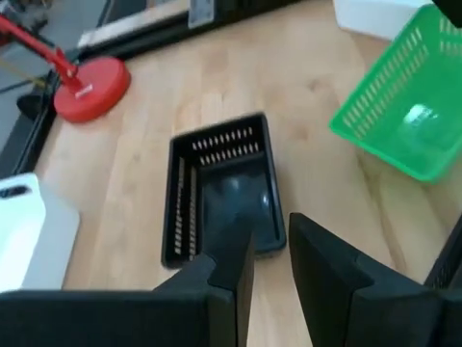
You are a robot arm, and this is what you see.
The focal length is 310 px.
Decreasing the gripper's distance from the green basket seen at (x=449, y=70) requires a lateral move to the right.
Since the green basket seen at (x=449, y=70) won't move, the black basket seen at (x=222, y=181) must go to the right in the image to meet it.
